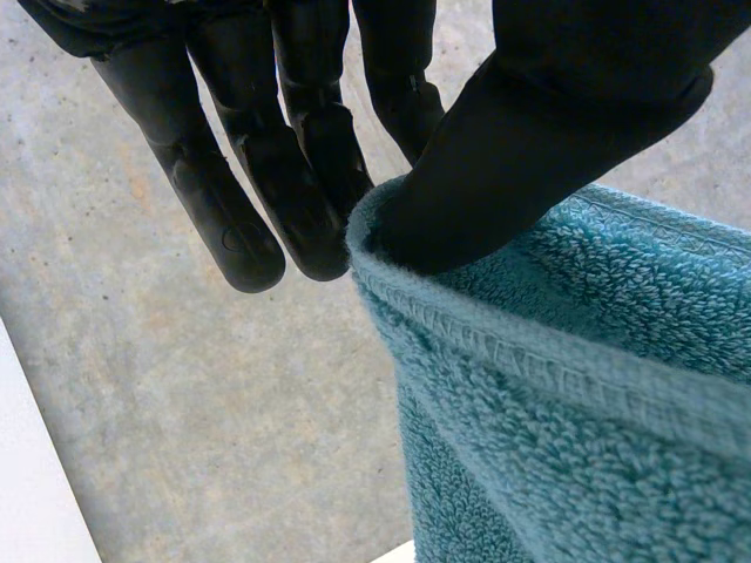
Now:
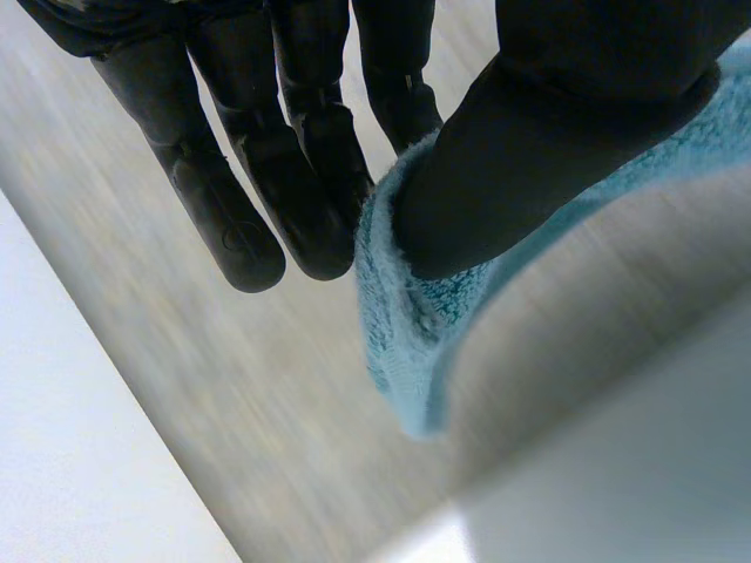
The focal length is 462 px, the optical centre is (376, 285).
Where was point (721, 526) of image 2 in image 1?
out of view
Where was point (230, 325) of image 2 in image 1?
[156, 386]
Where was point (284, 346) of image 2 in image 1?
[202, 413]
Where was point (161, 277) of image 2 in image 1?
[101, 332]
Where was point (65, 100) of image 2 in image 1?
[44, 157]
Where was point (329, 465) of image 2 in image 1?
[223, 527]
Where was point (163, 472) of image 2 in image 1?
[64, 517]
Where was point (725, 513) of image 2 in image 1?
out of view
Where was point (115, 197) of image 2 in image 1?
[73, 253]
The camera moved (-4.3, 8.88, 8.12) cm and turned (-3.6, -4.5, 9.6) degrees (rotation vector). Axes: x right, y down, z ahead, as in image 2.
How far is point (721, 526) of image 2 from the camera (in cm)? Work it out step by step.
In image 1: out of view, so can't triangulate
Estimated depth ≈ 31.5 cm
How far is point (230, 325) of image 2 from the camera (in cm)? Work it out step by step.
In image 1: (156, 386)
Lens distortion: small
Without the rotation = (156, 386) rotated by (3.6, 4.5, -9.6) degrees = (218, 384)
Disparity in y = 384 − 325 = 59 px
Pixels from centre = 384 − 285 = 99 px
Depth = (focal length × move down − pixels from centre × move ahead) ÷ disparity = (462 × 8.88 − 99 × 8.12) ÷ 59 = (4102.56 − 803.88) ÷ 59 = 3298.68 ÷ 59 = 55.9 cm
